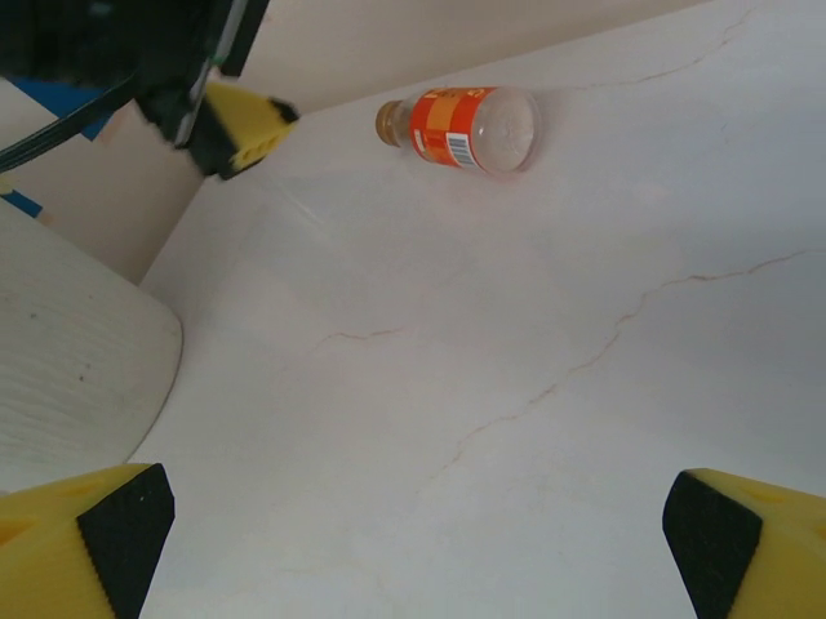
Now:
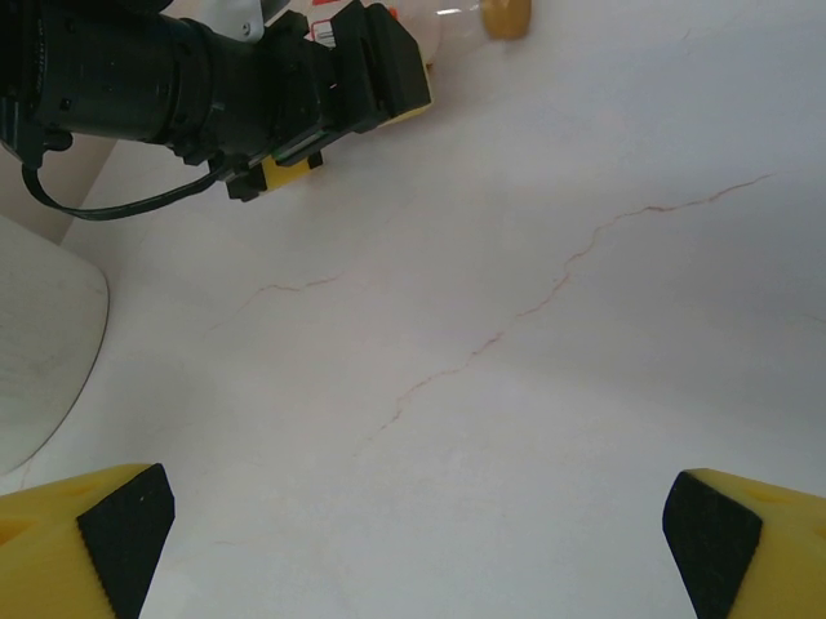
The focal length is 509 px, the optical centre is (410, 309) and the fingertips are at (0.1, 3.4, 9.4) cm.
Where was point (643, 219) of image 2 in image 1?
[687, 286]
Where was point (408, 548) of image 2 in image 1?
[466, 579]
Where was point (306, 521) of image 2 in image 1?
[369, 552]
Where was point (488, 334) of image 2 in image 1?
[543, 385]
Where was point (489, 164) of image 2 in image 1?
[542, 234]
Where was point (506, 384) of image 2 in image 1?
[561, 431]
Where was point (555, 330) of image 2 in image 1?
[607, 383]
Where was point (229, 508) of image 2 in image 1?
[296, 538]
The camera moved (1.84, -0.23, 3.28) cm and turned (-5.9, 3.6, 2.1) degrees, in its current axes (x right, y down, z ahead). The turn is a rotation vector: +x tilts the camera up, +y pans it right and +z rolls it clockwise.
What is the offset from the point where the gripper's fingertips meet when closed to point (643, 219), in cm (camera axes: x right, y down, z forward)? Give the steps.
Same point in image 1: (687, 286)
Lens distortion: small
Corrected for the turn = (687, 286) rotated by (5.9, -3.6, -2.1) degrees = (648, 225)
Parallax in y = 225 - 219 = 6 px, too small to triangulate
Depth by eye ≈ 23.5 cm
Right of the camera = (x - centre x) · depth / focal length = (643 - 410) · 23.5 / 509 = 10.8 cm
Down from the camera = (y - centre y) · depth / focal length = (219 - 309) · 23.5 / 509 = -4.2 cm
Offset = (right, down, depth) - fingertips = (10.8, -4.2, 23.5) - (0.1, 3.4, 9.4) = (10.7, -7.6, 14.1) cm
Would closing now pinch that exact spot? no
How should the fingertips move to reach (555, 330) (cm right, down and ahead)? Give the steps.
Same point in image 1: (607, 383)
Lens distortion: small, but the point shifts too little to triangulate reliably
Depth by eye ≈ 23.6 cm
Right of the camera = (x - centre x) · depth / focal length = (555 - 410) · 23.6 / 509 = 6.7 cm
Down from the camera = (y - centre y) · depth / focal length = (330 - 309) · 23.6 / 509 = 1.0 cm
Offset = (right, down, depth) - fingertips = (6.7, 1.0, 23.6) - (0.1, 3.4, 9.4) = (6.6, -2.4, 14.2) cm
Would closing now pinch that exact spot? no
